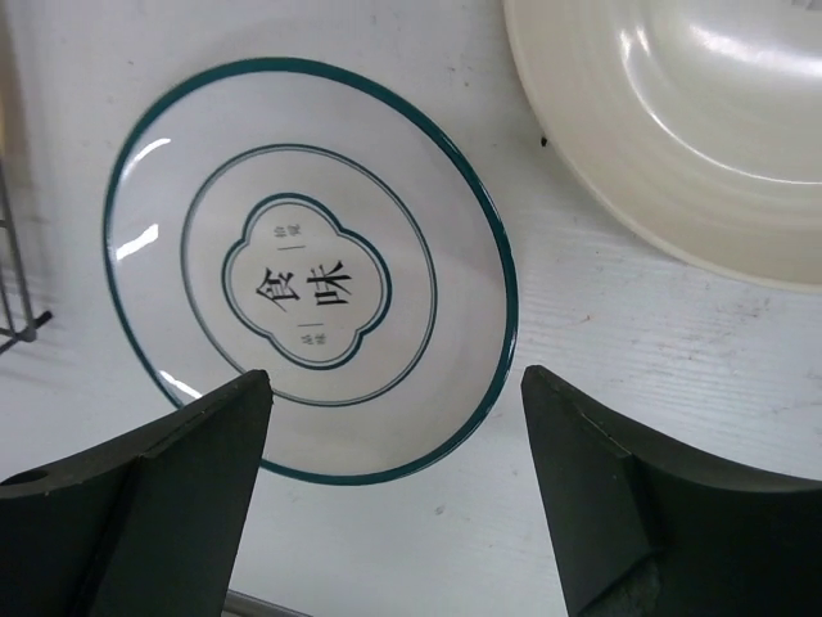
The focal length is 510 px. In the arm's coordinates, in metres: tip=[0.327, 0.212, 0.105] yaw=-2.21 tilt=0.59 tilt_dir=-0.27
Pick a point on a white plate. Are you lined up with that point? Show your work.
White plate: pixel (303, 234)
Where the gripper would land: (442, 303)
Offset right in the image ≈ -0.059 m
Offset up in the image ≈ 0.029 m
Image right, in the arm's axes = (cos(yaw), sin(yaw)) = (cos(-2.21), sin(-2.21)) = (-0.597, -0.803)
Image up, in the arm's axes = (-sin(yaw), cos(yaw)) = (0.803, -0.597)
Move = offset right * image right + offset up * image up = -0.059 * (-0.597, -0.803) + 0.029 * (0.803, -0.597) = (0.059, 0.030) m
Goal = tip + move = (0.327, 0.212) + (0.059, 0.030) = (0.386, 0.242) m
Length of the move = sqrt(0.059^2 + 0.030^2) = 0.066 m
Lined up (within 0.02 m)? 0.066 >= 0.02, so no
